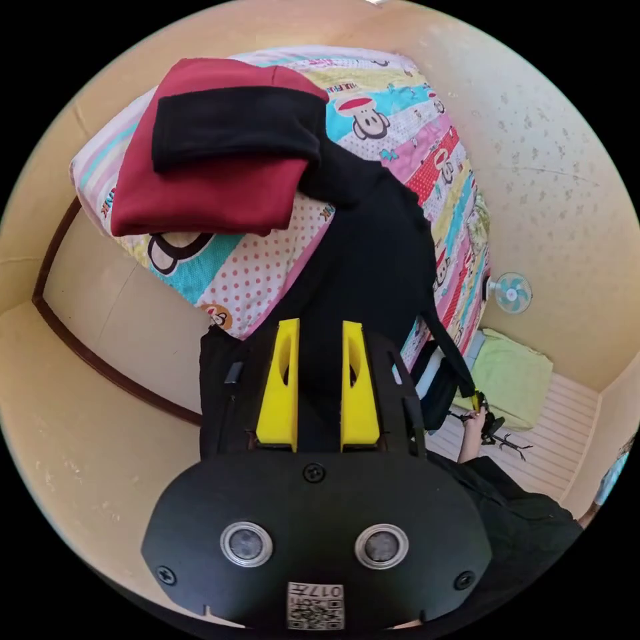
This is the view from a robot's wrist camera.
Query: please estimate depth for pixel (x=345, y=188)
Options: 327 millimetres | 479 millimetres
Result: 327 millimetres
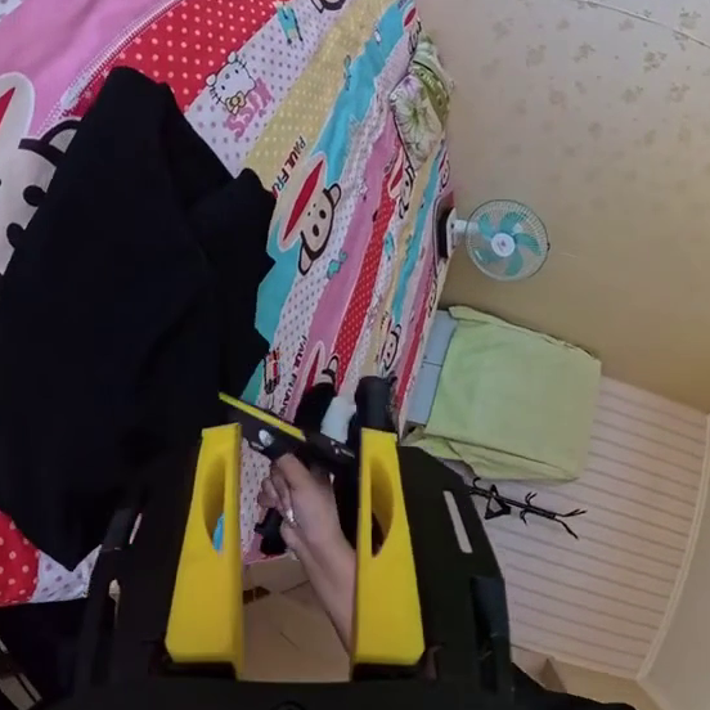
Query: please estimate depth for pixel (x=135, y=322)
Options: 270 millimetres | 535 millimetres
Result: 270 millimetres
